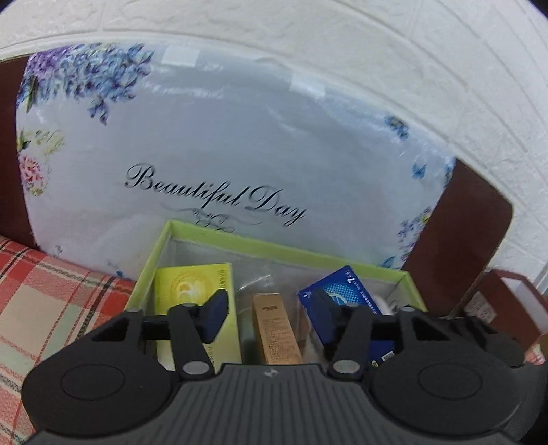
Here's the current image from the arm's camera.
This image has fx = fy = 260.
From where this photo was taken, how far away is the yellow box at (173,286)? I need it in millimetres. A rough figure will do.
roughly 193 mm
